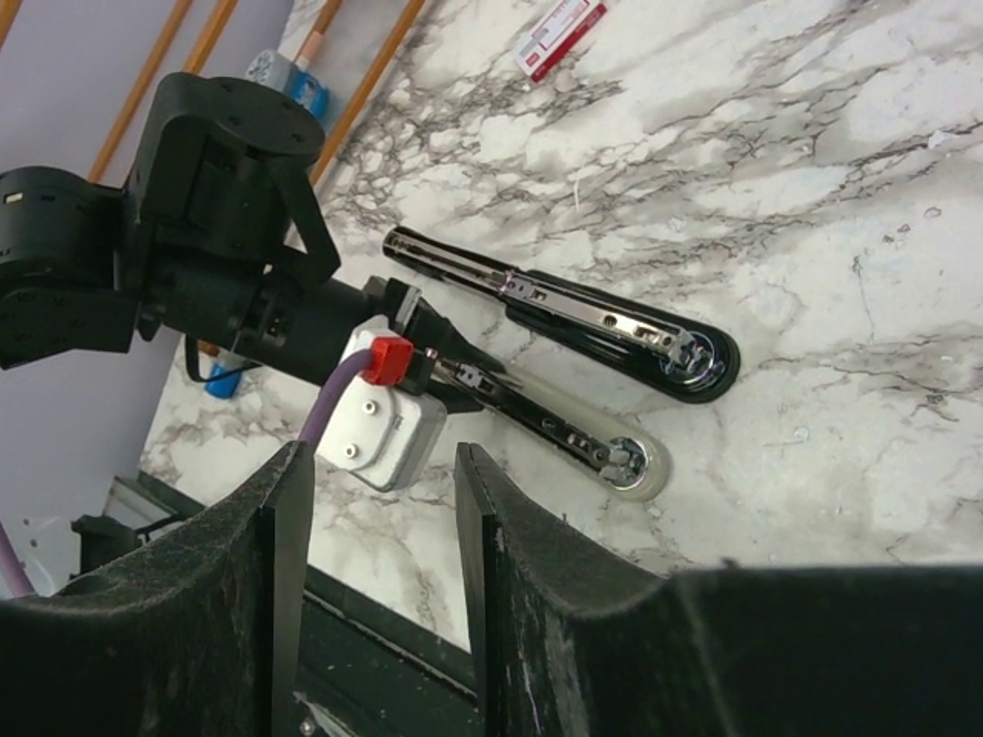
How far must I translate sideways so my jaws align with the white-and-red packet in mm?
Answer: Right 106 millimeters
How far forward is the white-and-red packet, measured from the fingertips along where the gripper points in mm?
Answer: 423 millimeters
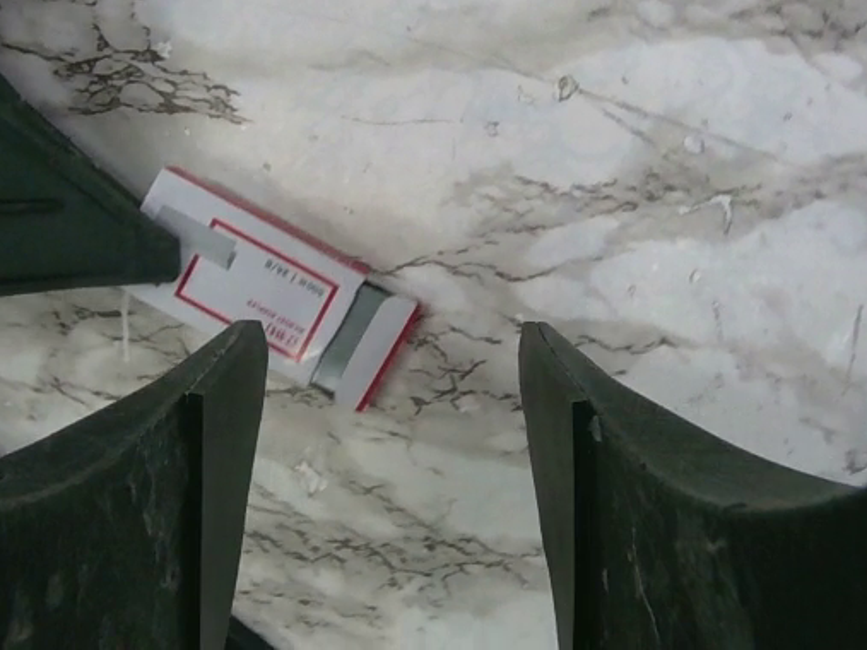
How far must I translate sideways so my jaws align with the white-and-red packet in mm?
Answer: Left 42 millimeters
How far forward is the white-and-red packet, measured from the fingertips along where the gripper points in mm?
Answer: 55 millimeters
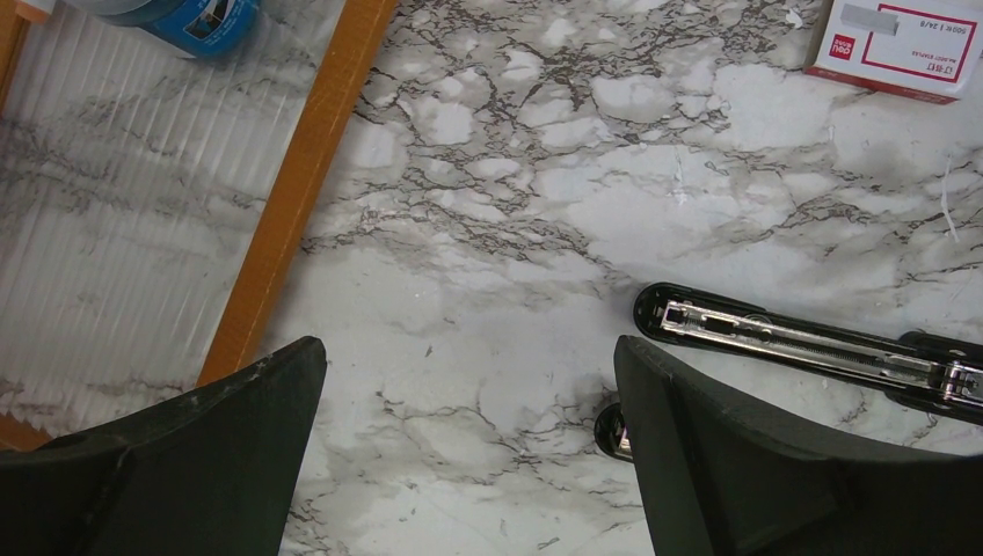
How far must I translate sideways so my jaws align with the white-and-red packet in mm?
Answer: Right 192 millimeters
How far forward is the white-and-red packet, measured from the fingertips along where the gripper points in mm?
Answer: 145 millimeters
